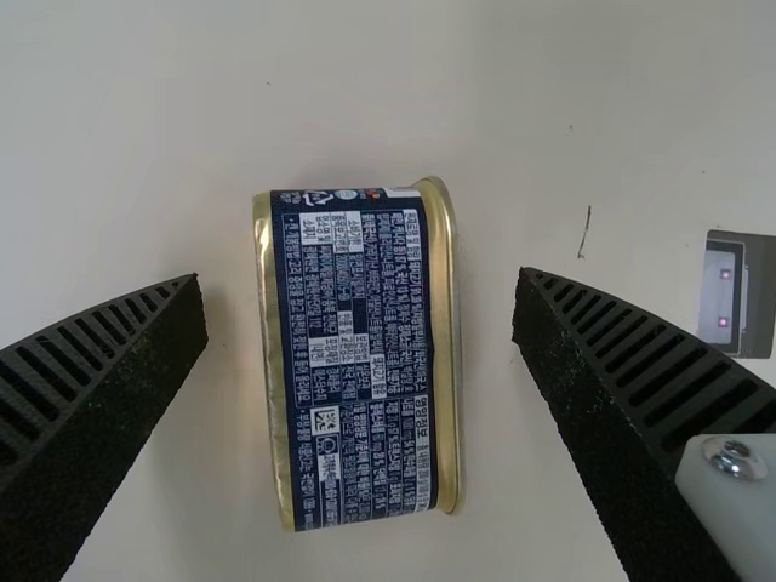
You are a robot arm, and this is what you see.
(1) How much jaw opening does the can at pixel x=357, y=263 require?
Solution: The width of the can at pixel x=357, y=263 is 5.2 cm.
